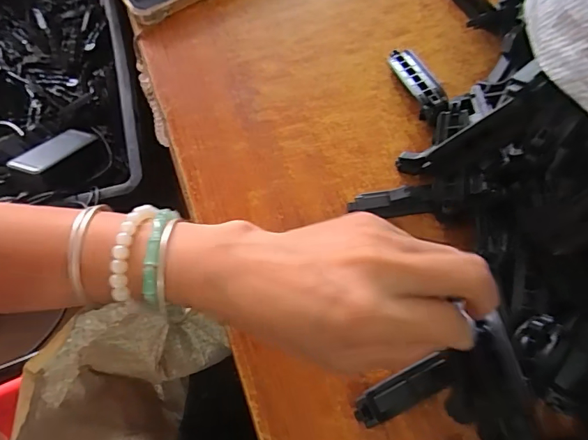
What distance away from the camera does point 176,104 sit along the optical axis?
12.83 inches

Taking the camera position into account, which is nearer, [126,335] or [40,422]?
[40,422]

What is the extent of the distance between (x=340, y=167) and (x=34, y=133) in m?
0.58

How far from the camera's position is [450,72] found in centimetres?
33.8

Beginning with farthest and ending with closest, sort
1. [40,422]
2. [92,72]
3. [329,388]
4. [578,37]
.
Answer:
[92,72], [40,422], [329,388], [578,37]

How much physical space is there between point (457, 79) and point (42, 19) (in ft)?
2.59

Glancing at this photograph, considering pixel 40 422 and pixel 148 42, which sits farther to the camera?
pixel 148 42

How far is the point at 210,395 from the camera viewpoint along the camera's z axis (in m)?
0.52

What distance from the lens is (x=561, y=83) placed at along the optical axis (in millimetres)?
220

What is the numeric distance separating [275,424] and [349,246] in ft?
0.37

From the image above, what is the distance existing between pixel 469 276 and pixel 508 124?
0.351 ft

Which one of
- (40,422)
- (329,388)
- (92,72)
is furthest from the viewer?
(92,72)

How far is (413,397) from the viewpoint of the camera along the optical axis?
0.776ft

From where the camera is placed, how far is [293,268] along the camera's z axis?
7.92 inches

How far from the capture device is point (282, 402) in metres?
0.25

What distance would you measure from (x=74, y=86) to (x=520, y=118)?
0.74 m

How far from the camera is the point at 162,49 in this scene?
1.147 ft

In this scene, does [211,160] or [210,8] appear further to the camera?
[210,8]

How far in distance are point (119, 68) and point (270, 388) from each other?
25.99 inches

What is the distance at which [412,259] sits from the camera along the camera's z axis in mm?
188

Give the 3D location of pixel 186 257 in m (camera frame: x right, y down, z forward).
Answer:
(-0.054, 0.019, 0.226)

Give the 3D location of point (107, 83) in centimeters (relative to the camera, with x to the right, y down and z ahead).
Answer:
(-30.8, -22.7, 74.9)

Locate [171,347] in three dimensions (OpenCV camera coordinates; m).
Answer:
(-0.103, 0.108, 0.381)
